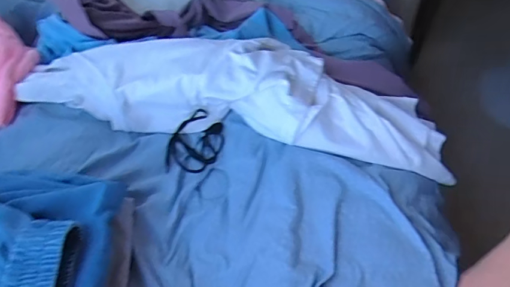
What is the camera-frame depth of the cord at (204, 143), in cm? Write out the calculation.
Opposite edges: (198, 109), (197, 173)
Actual size across the line of sight ≈ 9.8 cm
Size in the image = √((198 - 197)² + (173 - 109)²) = 64 px
Focal length ≈ 390 px
Depth = focal length · actual size / size in the image = 390 · 9.8 / 64 = 59.7 cm
